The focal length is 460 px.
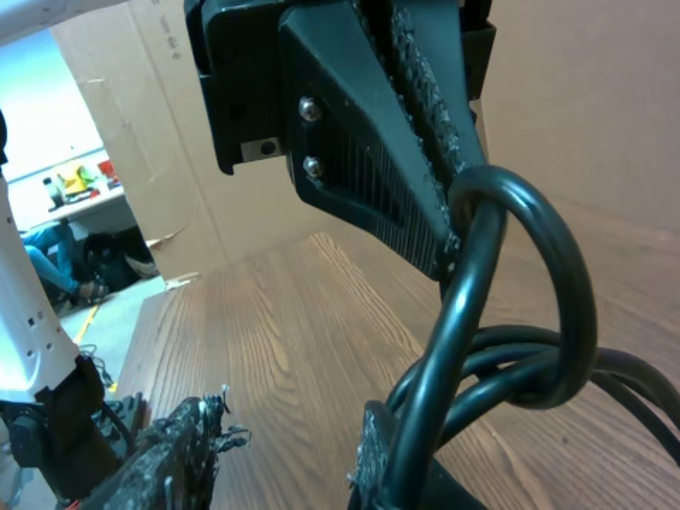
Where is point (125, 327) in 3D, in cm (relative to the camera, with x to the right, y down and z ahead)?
(-139.8, 47.6, 287.0)

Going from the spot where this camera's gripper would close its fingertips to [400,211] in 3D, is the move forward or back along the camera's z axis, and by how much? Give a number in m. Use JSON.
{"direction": "forward", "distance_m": 0.027}

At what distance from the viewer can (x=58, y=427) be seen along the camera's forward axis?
39.0 cm

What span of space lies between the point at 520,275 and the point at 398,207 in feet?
1.907

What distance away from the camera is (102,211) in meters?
3.458

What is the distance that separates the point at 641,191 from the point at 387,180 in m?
0.702

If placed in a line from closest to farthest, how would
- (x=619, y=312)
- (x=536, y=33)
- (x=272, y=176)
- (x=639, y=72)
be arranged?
(x=619, y=312)
(x=639, y=72)
(x=536, y=33)
(x=272, y=176)

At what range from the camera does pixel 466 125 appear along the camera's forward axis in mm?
113

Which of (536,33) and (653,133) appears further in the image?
(536,33)

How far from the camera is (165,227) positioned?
944 millimetres

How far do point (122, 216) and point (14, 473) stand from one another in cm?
216.8

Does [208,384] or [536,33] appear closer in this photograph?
[208,384]

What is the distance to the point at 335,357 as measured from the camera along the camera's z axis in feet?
1.954

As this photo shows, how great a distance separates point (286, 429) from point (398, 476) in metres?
0.467

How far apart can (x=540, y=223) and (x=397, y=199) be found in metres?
0.041

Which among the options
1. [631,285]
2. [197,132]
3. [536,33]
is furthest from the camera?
[197,132]

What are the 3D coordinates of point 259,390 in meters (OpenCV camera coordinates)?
(-0.102, 0.171, 0.575)

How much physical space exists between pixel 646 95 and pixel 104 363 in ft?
8.755

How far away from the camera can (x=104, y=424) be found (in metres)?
0.486

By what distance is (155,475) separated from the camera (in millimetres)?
59

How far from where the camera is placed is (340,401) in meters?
0.519

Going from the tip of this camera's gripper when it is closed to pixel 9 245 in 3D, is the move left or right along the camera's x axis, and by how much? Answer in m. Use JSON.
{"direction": "left", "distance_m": 0.257}

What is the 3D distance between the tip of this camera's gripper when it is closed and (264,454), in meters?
0.426

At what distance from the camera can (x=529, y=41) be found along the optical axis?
2.593 ft

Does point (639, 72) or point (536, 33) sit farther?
point (536, 33)

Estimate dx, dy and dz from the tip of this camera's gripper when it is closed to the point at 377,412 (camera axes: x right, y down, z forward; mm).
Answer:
(17, -6, -9)

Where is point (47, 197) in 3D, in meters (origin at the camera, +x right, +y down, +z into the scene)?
(-2.356, -0.463, 3.474)
